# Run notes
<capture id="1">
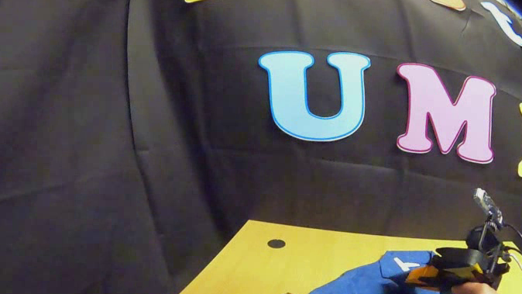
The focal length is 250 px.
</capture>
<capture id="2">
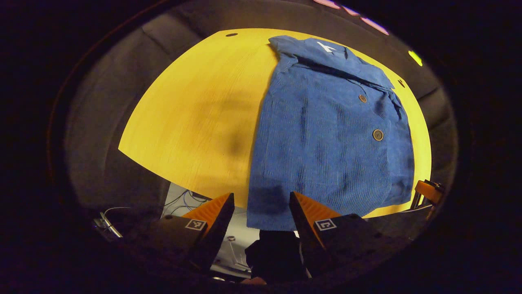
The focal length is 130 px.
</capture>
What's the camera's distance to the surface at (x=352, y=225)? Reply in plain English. I'd say 0.061m.
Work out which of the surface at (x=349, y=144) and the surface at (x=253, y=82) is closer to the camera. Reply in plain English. the surface at (x=349, y=144)
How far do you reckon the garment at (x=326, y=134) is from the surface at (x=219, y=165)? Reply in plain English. Straight line: 0.182m.
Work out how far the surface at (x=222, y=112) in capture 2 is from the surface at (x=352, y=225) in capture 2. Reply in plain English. Straight line: 0.257m.
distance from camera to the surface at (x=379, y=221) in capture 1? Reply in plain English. That's 0.725m.
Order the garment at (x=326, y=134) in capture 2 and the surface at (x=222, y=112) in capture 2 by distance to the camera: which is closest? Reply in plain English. The garment at (x=326, y=134) in capture 2 is closest.
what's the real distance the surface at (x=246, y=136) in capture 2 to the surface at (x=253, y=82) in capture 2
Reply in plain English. It's about 0.142m.
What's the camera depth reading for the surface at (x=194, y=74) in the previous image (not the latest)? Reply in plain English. I'd say 0.792m.
